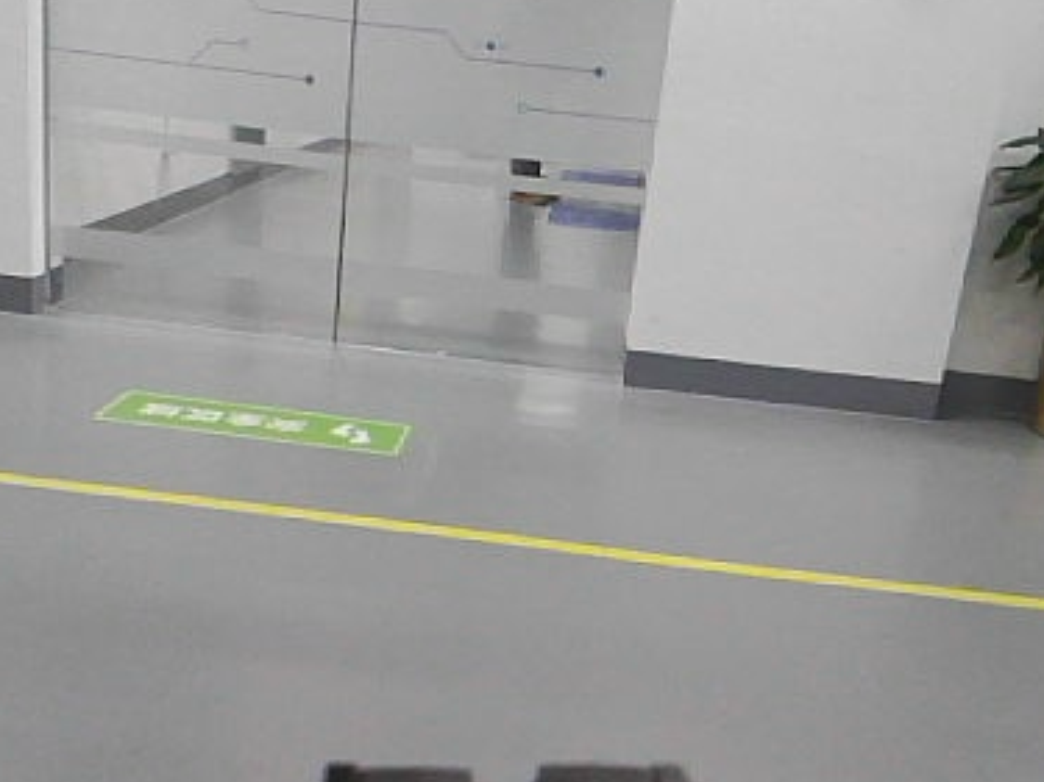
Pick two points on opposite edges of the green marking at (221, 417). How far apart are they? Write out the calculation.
Actual size ~ 75.0 cm
Edge pixels: (108, 403), (404, 440)
Size in the image = sqrt((404 - 108)**2 + (440 - 403)**2) = 298 px
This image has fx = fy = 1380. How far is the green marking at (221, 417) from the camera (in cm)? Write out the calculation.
Depth = focal length * actual size / size in the image = 1380 * 75.0 / 298 = 347.3 cm
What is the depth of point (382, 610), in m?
2.450
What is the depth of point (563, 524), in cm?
295.9
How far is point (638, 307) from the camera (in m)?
4.154
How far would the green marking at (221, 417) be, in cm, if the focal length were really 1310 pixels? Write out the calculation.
Depth = focal length * actual size / size in the image = 1310 * 75.0 / 298 = 329.7 cm
